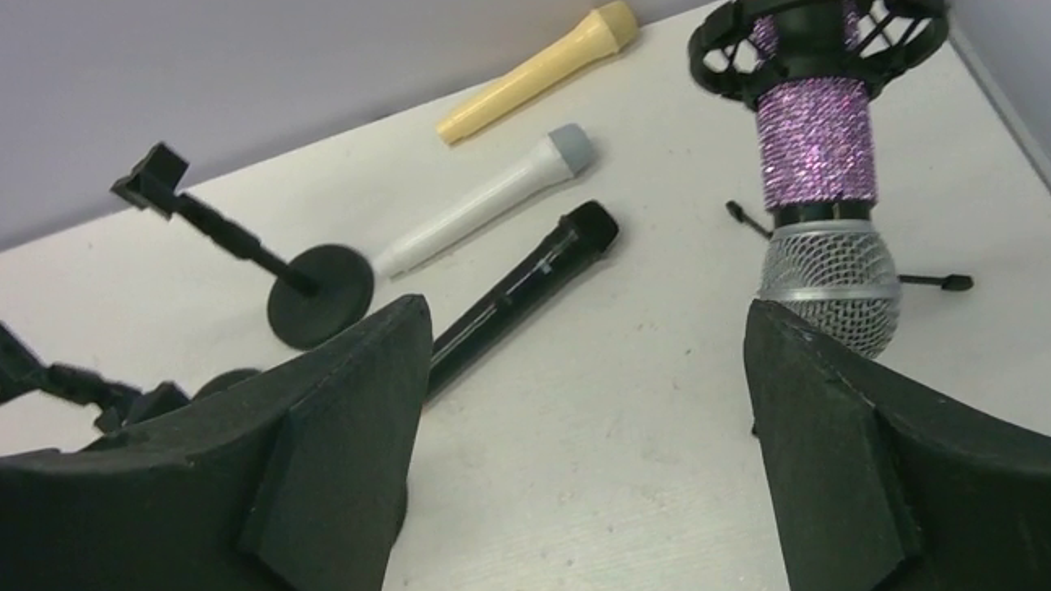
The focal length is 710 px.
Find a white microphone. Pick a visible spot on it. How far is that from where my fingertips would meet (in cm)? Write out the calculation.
Where the fingertips would meet: at (584, 307), depth ≈ 14.9 cm
White microphone: at (559, 158), depth ≈ 64.7 cm
Ahead = object depth - fingertip depth = 64.7 - 14.9 = 49.8 cm
Right of the fingertips ≈ -3.3 cm
Down from the fingertips ≈ -7.6 cm
Distance = √(ahead² + right² + down²) = √(49.8² + (-3.3)² + (-7.6)²) = 50.5 cm
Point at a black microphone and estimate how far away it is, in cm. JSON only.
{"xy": [582, 237], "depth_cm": 59.8}
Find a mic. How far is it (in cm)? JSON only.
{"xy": [813, 83], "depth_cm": 25.1}
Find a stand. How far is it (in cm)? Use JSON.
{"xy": [324, 280], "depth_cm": 68.2}
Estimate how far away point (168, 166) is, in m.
0.52
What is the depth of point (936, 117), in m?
0.61
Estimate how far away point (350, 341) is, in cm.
11.1
